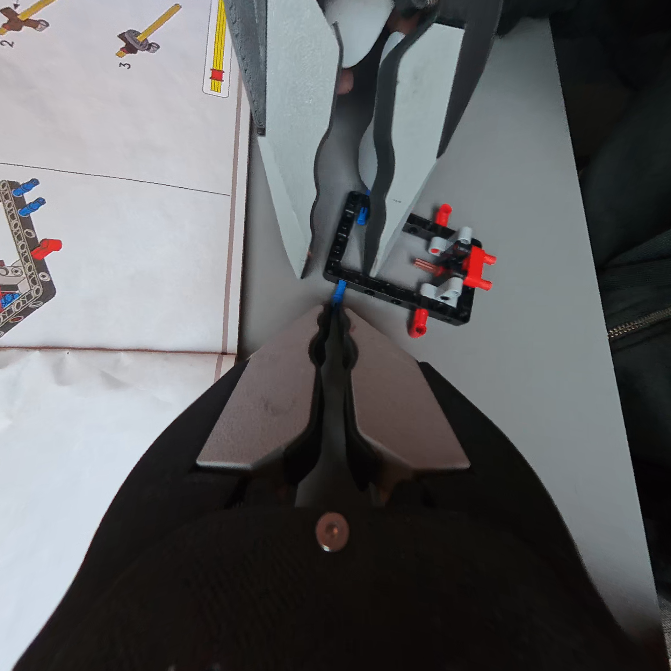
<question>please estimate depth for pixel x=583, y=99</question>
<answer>About 11.6 in from the camera.</answer>
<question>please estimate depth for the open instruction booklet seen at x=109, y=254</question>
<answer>About 5.1 in from the camera.</answer>
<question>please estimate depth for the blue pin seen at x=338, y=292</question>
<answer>About 6.0 in from the camera.</answer>
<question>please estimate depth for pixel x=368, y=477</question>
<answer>About 2.9 in from the camera.</answer>
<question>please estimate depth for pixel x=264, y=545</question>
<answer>About 1.9 in from the camera.</answer>
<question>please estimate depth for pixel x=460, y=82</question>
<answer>About 4.4 in from the camera.</answer>
